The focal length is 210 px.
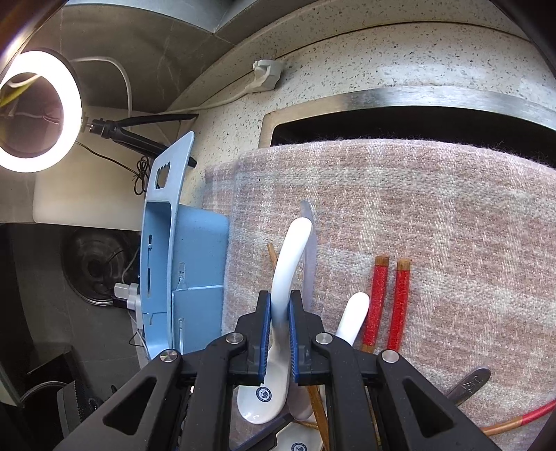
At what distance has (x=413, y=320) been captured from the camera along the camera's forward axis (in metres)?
0.086

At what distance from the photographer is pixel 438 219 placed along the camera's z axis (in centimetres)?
8.0

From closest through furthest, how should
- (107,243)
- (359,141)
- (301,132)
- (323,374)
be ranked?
(323,374) → (359,141) → (301,132) → (107,243)

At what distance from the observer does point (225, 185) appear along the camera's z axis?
0.762ft

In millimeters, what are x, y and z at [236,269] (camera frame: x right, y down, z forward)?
(-38, 25, 183)

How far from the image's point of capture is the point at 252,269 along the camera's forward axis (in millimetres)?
167

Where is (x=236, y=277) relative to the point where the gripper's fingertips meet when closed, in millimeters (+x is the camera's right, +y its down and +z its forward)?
(-38, -5, 53)

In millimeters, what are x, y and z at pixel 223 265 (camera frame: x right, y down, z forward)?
(-55, 24, 206)

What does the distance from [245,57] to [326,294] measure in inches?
11.70

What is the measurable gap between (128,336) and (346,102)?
96.8cm

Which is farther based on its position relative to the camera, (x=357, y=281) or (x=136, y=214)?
(x=136, y=214)

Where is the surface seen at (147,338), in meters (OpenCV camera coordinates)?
(-0.230, 0.171, 0.296)

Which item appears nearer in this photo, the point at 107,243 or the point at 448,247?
the point at 448,247

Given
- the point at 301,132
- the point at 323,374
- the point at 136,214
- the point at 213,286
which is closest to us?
the point at 323,374

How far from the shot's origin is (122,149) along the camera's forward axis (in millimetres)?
350

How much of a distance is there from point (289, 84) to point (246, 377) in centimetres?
25.5

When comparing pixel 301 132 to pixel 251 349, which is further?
pixel 301 132

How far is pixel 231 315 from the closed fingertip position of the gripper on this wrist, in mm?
80

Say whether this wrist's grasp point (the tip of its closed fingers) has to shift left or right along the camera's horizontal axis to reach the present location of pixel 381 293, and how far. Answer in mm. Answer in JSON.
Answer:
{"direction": "right", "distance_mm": 49}

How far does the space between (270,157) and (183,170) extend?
0.069 metres

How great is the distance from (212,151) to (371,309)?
0.973 feet

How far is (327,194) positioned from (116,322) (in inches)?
34.60

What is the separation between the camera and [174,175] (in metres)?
0.166

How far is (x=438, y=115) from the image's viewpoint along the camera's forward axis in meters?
0.096

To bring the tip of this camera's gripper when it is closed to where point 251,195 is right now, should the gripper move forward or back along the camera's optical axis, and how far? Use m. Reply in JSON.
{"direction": "forward", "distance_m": 0.042}

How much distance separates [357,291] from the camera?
0.358 ft

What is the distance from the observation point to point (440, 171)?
0.253ft
